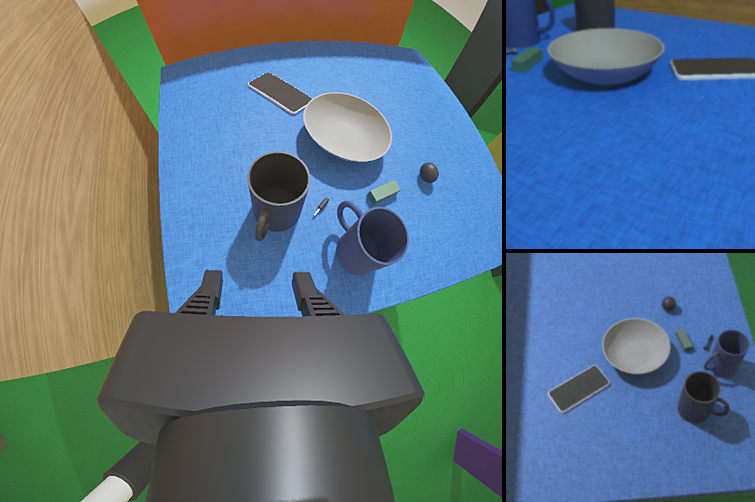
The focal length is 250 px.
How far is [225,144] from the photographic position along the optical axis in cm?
46.3

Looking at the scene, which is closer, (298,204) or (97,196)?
(298,204)

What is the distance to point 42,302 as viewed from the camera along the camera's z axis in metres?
0.241

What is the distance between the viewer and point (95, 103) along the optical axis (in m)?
0.410

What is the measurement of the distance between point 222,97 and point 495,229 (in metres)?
0.724

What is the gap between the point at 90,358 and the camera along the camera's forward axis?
1.021ft

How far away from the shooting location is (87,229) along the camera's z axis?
376 millimetres

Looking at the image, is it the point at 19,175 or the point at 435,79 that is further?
the point at 435,79

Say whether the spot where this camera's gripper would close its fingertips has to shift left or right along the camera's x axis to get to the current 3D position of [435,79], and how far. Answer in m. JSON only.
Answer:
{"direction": "right", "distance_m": 0.581}

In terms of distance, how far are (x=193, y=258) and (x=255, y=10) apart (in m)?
0.751

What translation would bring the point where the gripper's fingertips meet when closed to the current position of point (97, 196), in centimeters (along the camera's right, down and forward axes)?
(-30.8, -12.5, 27.2)

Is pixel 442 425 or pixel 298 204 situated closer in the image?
pixel 298 204

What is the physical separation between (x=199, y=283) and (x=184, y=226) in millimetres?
106

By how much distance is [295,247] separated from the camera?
408 mm

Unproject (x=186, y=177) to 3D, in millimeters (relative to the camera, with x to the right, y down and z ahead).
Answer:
(-124, -143, 453)

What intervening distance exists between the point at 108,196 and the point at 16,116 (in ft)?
0.895

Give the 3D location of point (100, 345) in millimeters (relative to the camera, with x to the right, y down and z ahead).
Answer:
(-255, 163, 348)

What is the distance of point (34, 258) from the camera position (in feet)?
0.784

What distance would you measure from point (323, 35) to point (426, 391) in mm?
1784

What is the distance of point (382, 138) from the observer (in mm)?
413

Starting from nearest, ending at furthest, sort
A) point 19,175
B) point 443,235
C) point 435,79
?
point 19,175 < point 443,235 < point 435,79

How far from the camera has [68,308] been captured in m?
0.292

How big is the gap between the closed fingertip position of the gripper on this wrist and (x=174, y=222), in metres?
0.327

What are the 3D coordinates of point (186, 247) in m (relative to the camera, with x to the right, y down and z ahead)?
(-0.113, -0.007, 0.422)

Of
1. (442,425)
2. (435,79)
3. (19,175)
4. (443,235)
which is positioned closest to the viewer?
(19,175)

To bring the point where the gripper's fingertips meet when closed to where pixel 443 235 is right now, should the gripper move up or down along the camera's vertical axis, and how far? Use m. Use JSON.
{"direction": "up", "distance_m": 0.048}

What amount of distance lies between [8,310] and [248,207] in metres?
0.398
